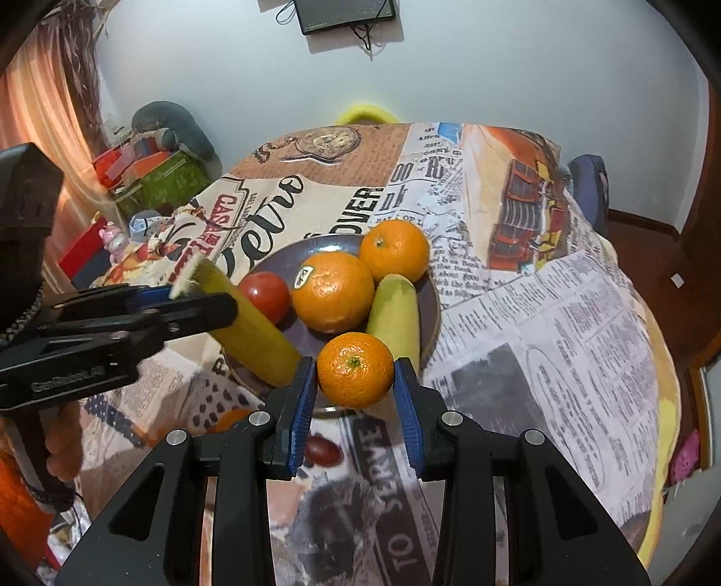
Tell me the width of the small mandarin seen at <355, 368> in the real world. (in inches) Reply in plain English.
Edge to edge, the small mandarin seen at <355, 368> spans 1.2in.

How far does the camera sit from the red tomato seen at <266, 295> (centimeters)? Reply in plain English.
The red tomato seen at <266, 295> appears at a camera distance of 22.4cm.

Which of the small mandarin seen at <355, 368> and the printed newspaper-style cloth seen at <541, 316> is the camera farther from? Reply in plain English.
In terms of distance to the camera, between the small mandarin seen at <355, 368> and the printed newspaper-style cloth seen at <541, 316> the larger belongs to the printed newspaper-style cloth.

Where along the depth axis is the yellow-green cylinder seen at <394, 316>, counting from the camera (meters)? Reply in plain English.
The distance between the lens and the yellow-green cylinder seen at <394, 316> is 0.186m.

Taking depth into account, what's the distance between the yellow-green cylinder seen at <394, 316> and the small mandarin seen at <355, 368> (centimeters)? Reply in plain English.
Measured point to point, the yellow-green cylinder seen at <394, 316> and the small mandarin seen at <355, 368> are 9.0cm apart.

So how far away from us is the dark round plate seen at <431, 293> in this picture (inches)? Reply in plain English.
The camera sees the dark round plate seen at <431, 293> at a depth of 9.1in.

